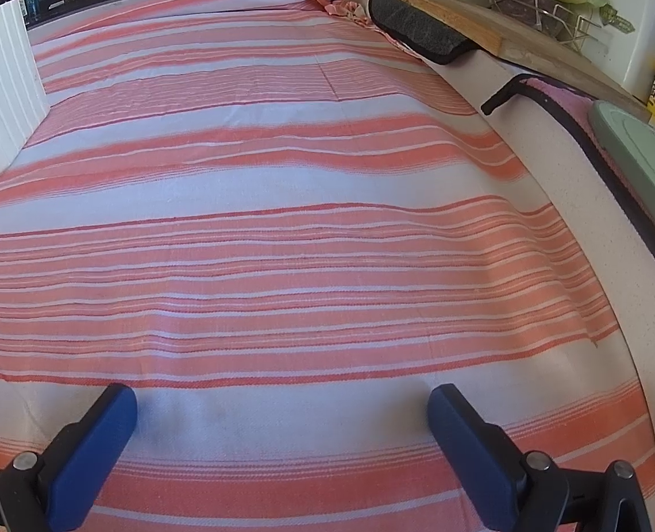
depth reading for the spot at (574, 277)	146 millimetres.
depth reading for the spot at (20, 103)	179 millimetres.
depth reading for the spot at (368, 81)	250 millimetres.
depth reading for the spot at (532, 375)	119 millimetres.
